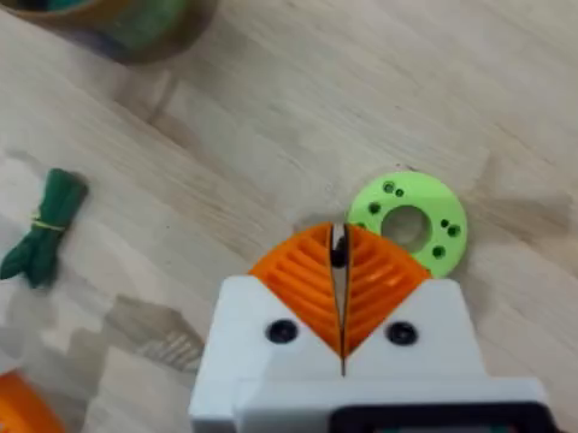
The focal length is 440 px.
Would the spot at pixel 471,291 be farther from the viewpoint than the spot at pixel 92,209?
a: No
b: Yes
a
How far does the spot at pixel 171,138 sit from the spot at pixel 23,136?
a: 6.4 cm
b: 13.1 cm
b
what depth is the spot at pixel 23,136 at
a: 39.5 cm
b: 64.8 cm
a
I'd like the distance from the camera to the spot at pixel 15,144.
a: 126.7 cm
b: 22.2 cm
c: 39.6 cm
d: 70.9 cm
c
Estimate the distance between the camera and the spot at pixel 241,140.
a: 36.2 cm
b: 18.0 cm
a
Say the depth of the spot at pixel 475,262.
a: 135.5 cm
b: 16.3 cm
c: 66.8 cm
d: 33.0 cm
d
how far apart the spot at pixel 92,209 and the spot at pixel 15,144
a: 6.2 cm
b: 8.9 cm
b
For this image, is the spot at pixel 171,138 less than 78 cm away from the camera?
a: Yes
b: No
a
